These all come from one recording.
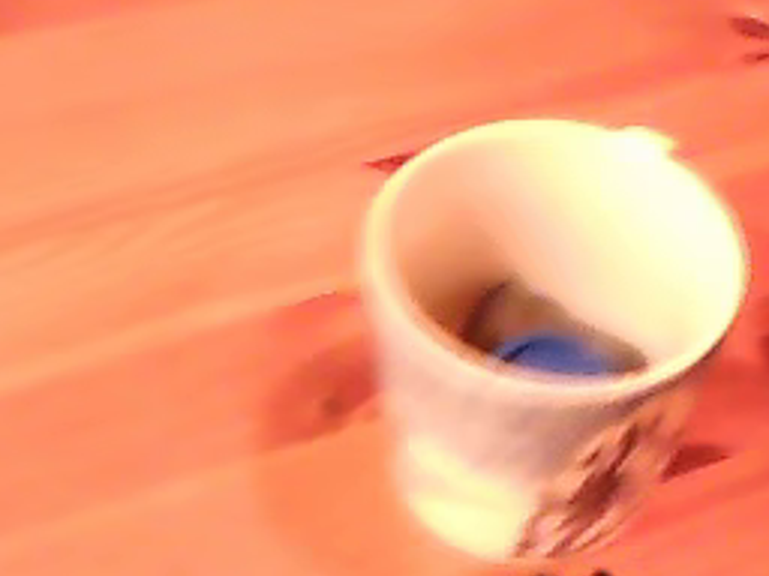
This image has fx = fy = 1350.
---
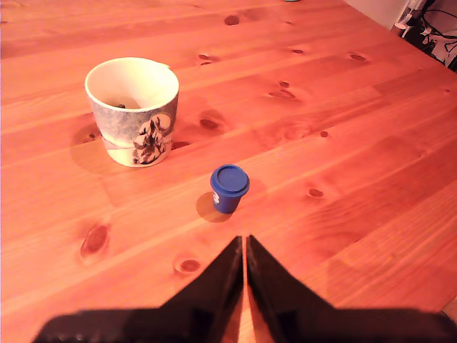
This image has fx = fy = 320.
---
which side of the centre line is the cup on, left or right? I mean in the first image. Right.
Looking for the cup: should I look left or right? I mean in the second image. Left.
